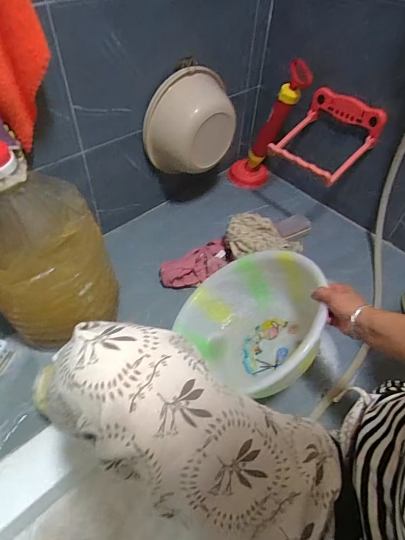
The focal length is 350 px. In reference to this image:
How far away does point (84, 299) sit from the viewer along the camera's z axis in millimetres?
697

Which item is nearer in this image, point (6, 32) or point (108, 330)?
point (108, 330)

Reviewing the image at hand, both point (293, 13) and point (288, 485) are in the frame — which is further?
point (293, 13)

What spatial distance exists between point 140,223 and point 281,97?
55.6cm

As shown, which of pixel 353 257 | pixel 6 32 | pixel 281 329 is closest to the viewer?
pixel 6 32

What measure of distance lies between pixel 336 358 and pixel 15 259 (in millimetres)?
719

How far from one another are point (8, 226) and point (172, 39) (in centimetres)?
79.0

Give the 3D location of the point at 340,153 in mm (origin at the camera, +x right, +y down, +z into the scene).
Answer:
(426, -358, 1083)

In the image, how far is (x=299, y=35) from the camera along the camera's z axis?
1.131 m

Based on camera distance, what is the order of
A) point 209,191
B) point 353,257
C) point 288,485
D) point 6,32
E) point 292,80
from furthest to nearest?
point 209,191 → point 353,257 → point 292,80 → point 6,32 → point 288,485

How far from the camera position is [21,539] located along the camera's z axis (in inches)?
26.40

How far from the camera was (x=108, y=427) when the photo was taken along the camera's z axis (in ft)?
0.860

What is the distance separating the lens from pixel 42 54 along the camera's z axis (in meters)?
0.621

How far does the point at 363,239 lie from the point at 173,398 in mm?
1032

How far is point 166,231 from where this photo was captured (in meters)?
1.094

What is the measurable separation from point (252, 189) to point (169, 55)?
50.4 cm

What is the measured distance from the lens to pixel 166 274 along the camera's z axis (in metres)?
0.950

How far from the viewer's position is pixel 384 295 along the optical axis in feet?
3.251

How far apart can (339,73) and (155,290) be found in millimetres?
807

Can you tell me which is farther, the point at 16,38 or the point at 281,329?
the point at 281,329

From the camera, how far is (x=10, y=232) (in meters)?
0.566

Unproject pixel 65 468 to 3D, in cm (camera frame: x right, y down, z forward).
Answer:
(-26.5, 38.5, 68.0)

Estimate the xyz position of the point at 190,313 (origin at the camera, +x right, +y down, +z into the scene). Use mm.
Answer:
(-29, 108, 866)
